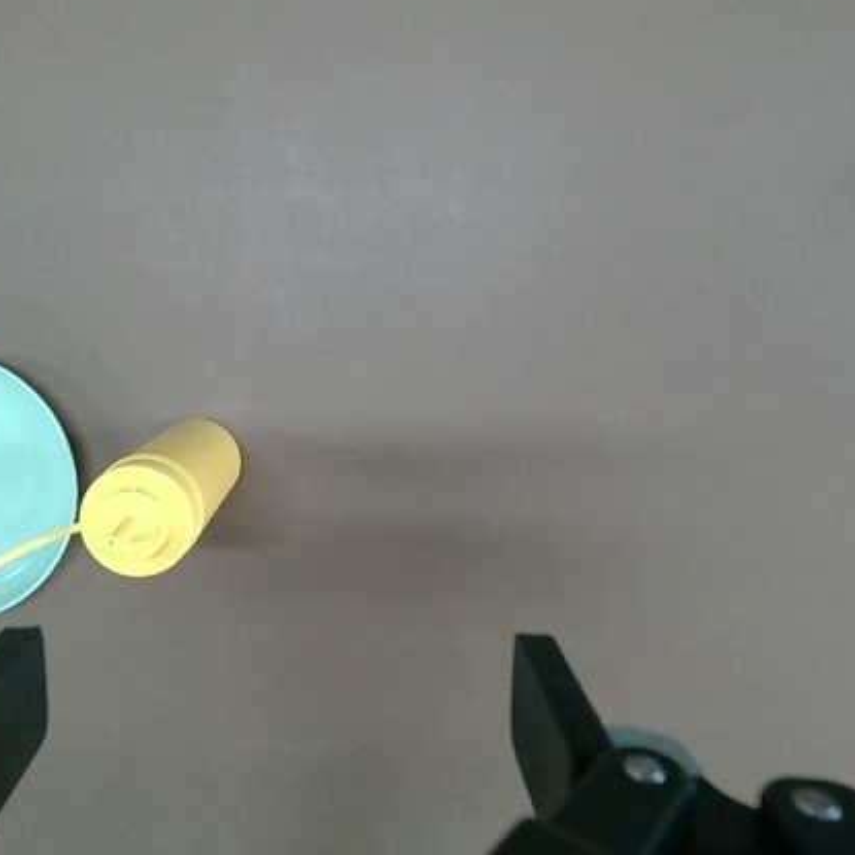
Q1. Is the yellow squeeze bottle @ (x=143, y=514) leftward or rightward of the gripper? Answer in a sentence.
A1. The side of the gripper that the yellow squeeze bottle @ (x=143, y=514) is on is the left.

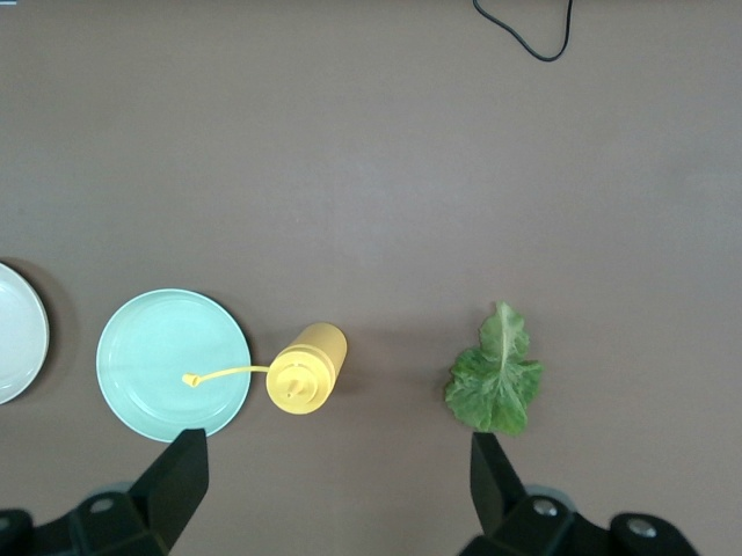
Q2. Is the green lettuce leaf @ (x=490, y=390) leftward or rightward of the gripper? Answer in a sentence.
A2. The side of the gripper that the green lettuce leaf @ (x=490, y=390) is on is the right.

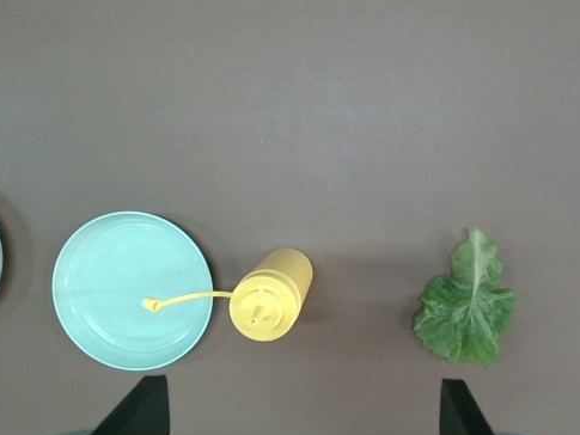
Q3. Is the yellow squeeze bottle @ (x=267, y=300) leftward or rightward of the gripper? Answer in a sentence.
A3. The side of the gripper that the yellow squeeze bottle @ (x=267, y=300) is on is the left.

